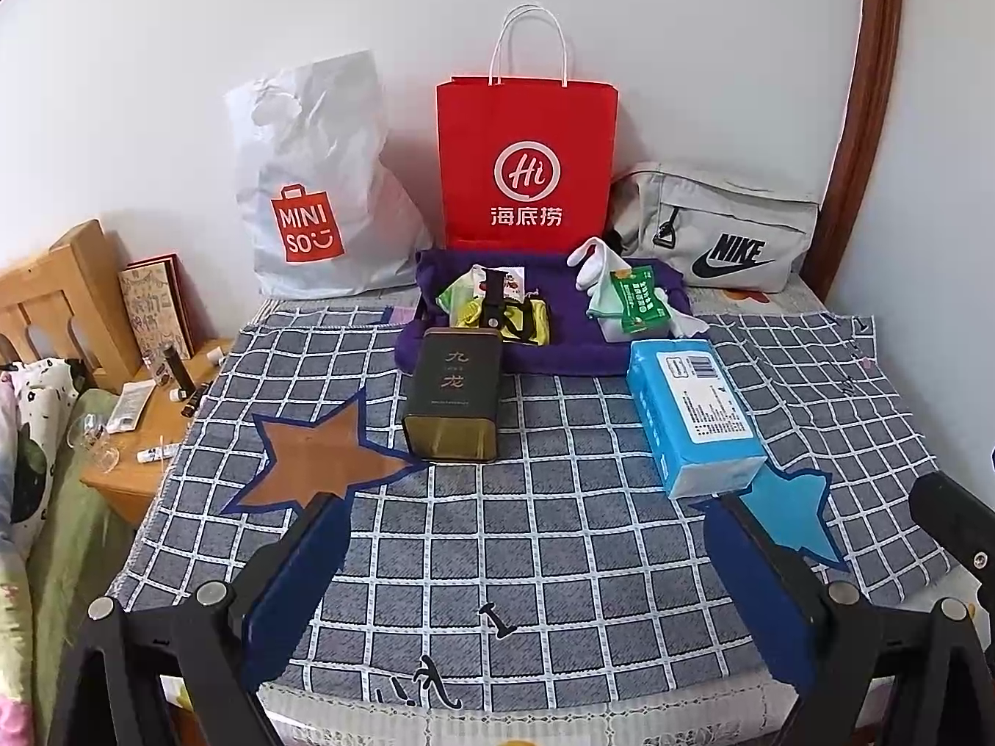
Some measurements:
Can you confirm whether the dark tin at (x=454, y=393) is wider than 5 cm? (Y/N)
Y
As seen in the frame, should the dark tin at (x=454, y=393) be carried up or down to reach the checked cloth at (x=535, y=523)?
down
